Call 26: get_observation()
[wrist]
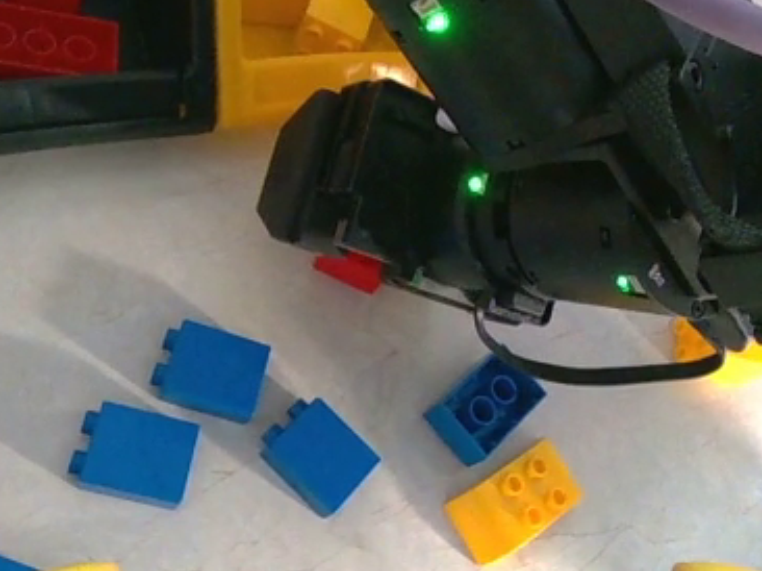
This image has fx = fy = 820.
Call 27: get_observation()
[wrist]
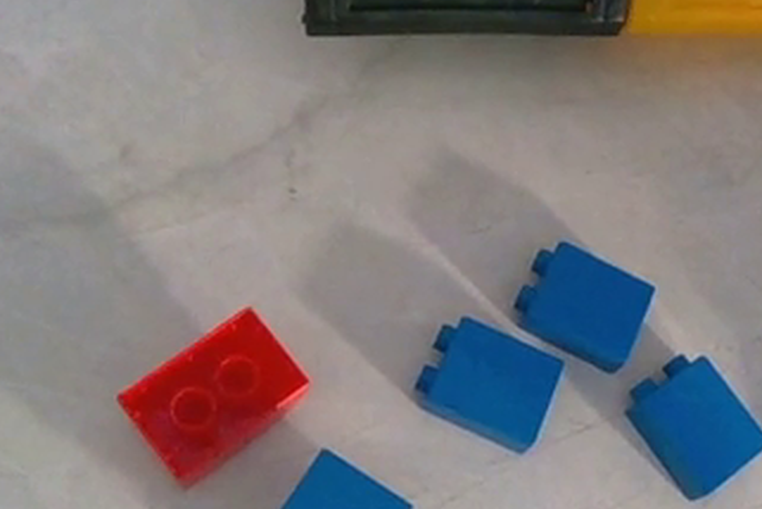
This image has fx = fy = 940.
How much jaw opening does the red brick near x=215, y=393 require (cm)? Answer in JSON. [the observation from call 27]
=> {"answer_cm": 4.7}
